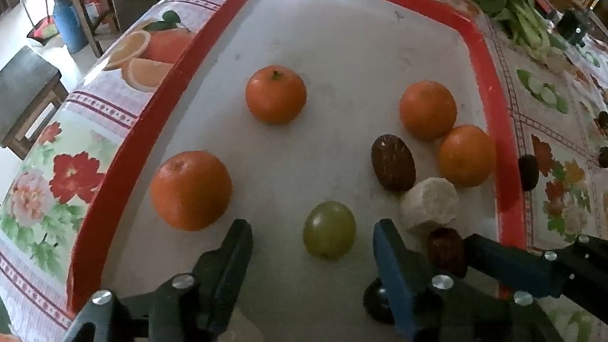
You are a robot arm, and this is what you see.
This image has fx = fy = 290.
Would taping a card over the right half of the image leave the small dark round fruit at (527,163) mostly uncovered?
no
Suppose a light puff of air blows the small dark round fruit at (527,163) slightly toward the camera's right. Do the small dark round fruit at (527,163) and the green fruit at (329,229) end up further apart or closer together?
further apart
